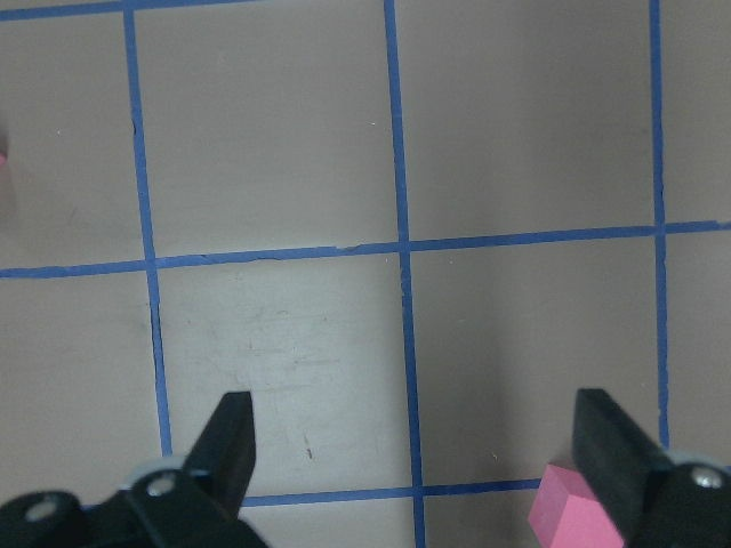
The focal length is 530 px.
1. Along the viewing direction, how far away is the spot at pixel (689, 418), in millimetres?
510 millimetres or so.
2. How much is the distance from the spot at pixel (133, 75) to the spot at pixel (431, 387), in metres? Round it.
Roughly 0.40 metres.
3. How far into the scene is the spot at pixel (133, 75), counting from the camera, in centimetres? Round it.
It's 49 centimetres away.
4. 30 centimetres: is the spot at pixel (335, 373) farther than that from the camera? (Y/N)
Y
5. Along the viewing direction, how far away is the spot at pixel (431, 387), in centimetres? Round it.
51 centimetres, roughly.
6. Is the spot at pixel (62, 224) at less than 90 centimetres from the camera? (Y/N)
Y
